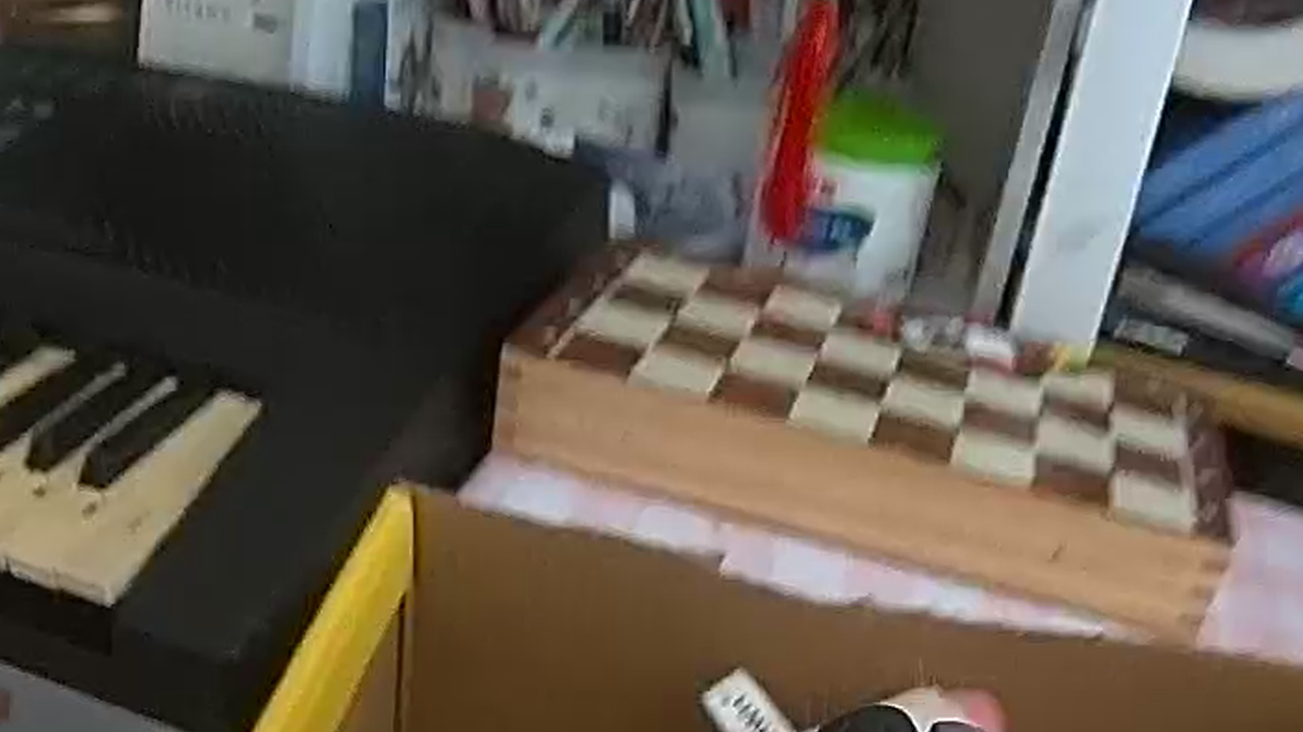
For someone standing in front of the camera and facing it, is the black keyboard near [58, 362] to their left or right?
Right.
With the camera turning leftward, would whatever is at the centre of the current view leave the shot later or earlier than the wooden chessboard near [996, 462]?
Later.
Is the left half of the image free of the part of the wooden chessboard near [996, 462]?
Yes.
